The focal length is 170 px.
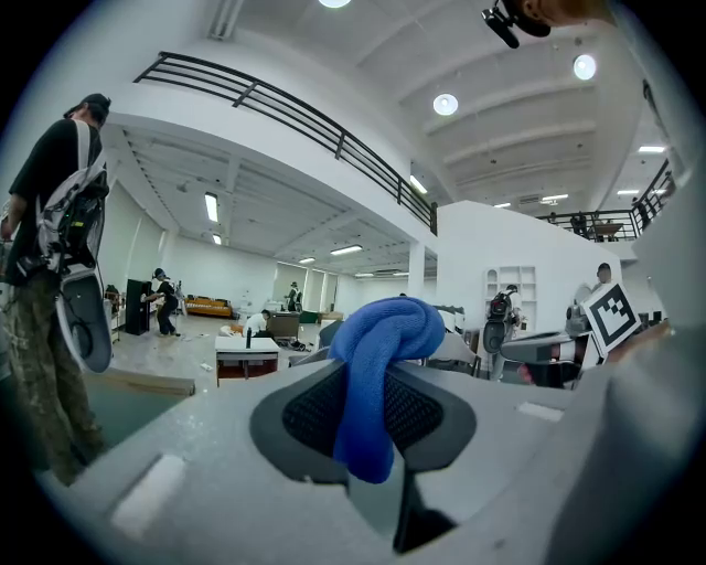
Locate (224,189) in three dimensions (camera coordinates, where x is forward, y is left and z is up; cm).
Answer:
(203.7, 205.1, 142.6)

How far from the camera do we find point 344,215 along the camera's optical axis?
9.496 ft

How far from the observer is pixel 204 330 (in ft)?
10.870

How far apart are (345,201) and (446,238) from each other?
2855 mm

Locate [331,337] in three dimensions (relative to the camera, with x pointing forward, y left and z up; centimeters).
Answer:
(162.9, 24.2, -57.6)

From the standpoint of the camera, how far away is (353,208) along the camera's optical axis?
2314 mm

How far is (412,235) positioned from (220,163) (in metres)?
3.332

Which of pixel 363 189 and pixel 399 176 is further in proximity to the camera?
pixel 399 176

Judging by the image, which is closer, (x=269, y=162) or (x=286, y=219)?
(x=269, y=162)

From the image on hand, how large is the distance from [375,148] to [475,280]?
3.423m

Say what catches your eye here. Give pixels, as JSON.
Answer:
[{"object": "blue cloth", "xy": [380, 363]}]

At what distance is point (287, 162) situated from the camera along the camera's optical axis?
149.5 centimetres

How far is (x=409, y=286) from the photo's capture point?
3294mm

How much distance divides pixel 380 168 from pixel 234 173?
2.372 meters

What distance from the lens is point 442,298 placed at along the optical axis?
11.691 feet

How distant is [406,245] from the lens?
4.140 meters

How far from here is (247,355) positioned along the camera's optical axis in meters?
1.304

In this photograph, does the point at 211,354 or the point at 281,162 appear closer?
the point at 281,162
